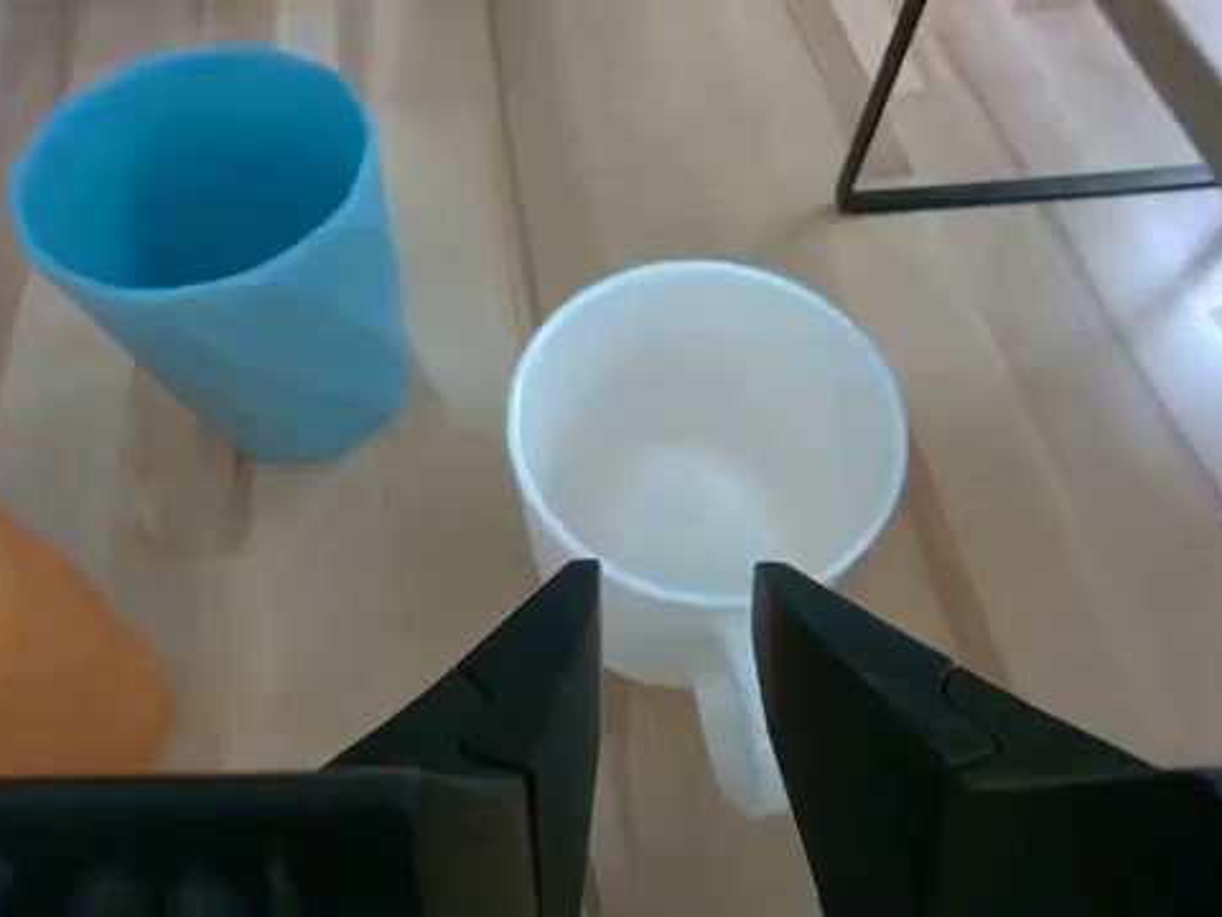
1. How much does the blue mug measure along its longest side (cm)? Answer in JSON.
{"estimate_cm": 11.3}
